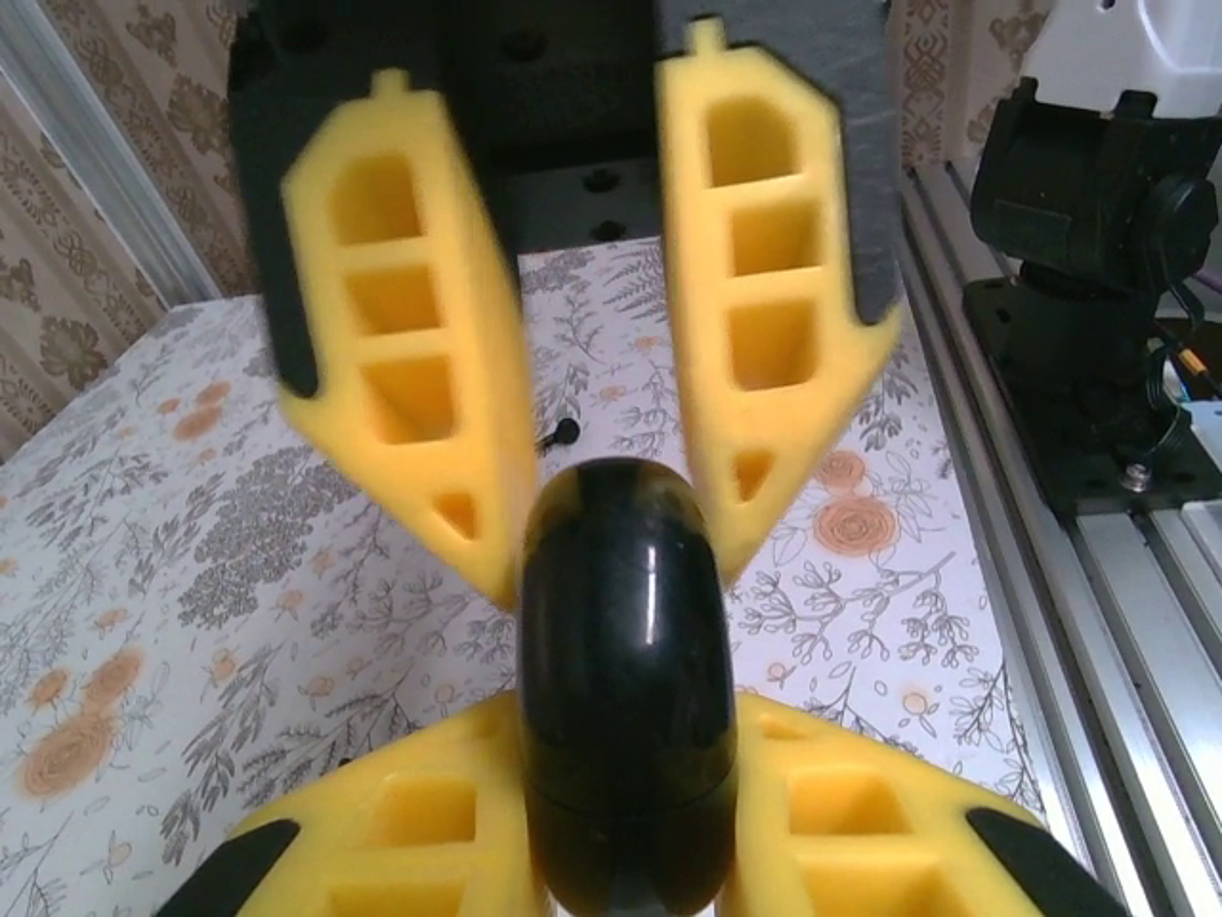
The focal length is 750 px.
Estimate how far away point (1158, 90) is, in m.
0.273
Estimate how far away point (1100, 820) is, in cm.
24.9
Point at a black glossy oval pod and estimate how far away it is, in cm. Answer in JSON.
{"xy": [625, 682], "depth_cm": 6.1}
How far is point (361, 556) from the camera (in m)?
0.423
